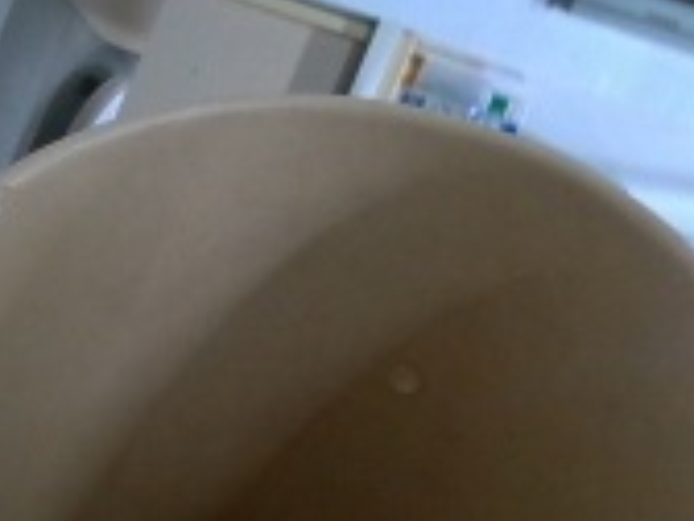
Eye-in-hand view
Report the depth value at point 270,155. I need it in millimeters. 98 millimeters or so.
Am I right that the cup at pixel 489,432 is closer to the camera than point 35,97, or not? Yes
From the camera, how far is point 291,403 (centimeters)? 13.1 centimeters.
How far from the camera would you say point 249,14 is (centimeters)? The depth is 150.2 centimeters.
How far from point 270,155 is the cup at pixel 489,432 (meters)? It comes to 0.046 meters.
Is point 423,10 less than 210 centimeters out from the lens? Yes
